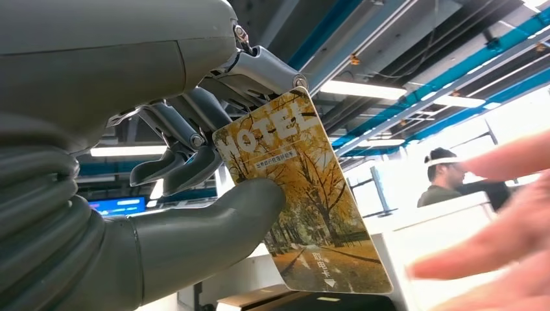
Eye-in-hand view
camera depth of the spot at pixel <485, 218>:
38.3 cm.
